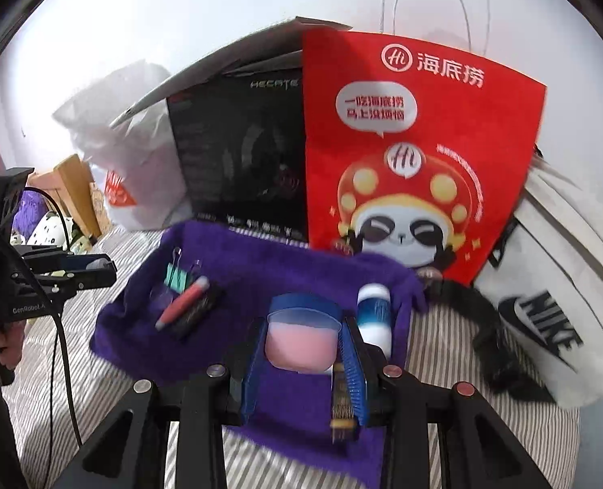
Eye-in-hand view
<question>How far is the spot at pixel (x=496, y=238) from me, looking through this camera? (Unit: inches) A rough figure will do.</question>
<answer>8 inches.</answer>
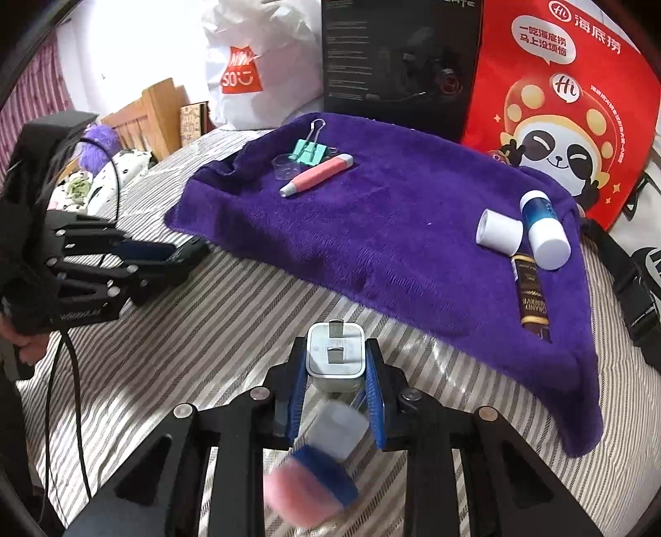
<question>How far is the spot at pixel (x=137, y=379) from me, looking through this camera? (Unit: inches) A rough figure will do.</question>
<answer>5 inches.</answer>
